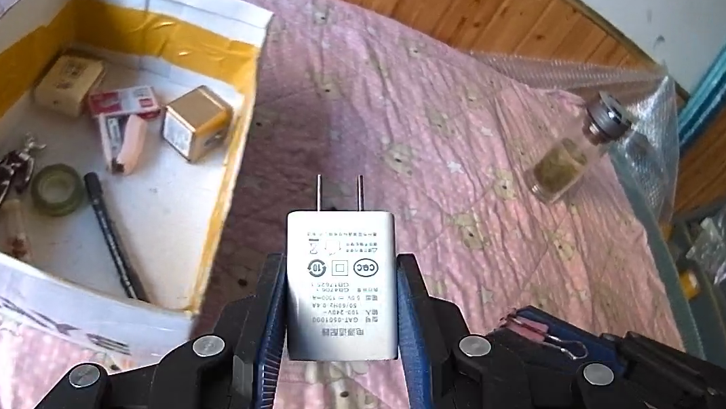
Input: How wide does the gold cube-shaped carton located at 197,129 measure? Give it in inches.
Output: 2.5
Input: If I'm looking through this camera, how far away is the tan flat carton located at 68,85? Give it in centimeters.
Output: 34.3
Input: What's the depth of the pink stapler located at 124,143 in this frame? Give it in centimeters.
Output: 33.8
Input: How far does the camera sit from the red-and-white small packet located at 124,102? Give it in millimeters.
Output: 375
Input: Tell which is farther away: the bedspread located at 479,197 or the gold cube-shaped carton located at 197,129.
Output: bedspread
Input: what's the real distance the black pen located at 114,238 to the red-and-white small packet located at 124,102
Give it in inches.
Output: 5.9
